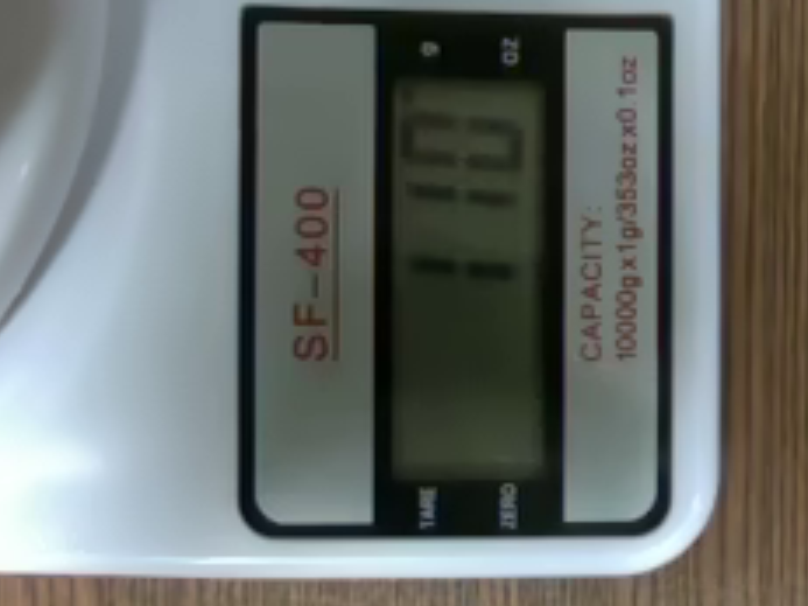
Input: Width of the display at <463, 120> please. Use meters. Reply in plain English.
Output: The display at <463, 120> is roughly 0.019 m across.
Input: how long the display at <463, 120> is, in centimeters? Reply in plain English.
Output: Tip to tip, the display at <463, 120> measures about 5.1 cm.
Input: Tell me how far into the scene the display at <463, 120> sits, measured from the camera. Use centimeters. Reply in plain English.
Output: The display at <463, 120> appears at a camera distance of 14.7 cm.
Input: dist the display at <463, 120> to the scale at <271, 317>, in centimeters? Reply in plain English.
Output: A straight line from the display at <463, 120> to the scale at <271, 317> would be 3.5 cm long.
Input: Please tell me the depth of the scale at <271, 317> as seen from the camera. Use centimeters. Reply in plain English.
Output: Looking through the camera, the scale at <271, 317> is about 14.6 cm away.
